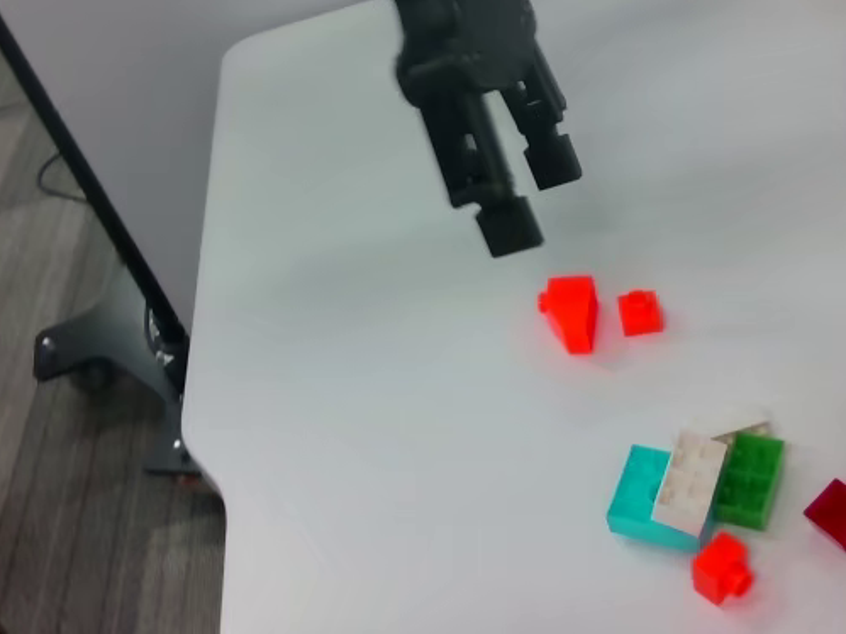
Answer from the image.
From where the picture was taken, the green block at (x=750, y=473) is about 34.2cm away.
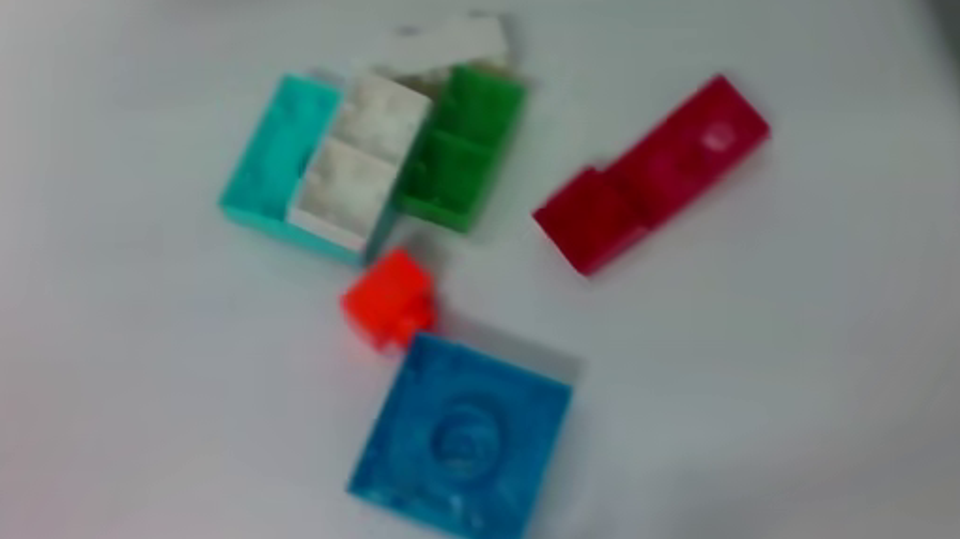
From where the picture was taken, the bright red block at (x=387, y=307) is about 21.1cm away.
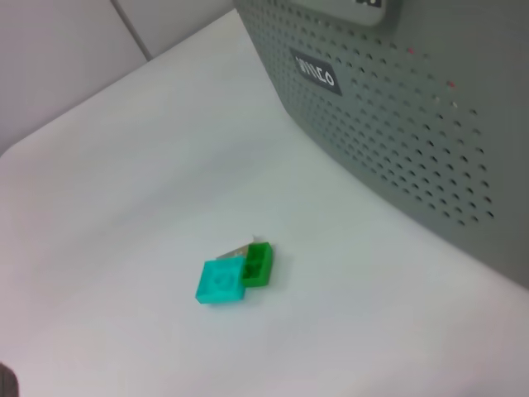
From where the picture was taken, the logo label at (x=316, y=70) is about 30.4cm away.
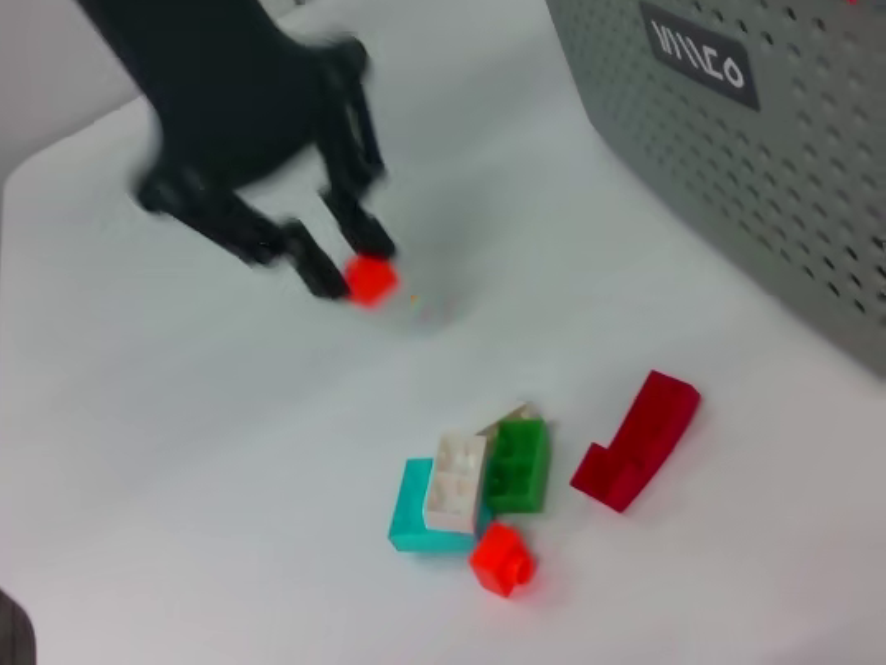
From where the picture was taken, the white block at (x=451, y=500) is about 31.9cm away.
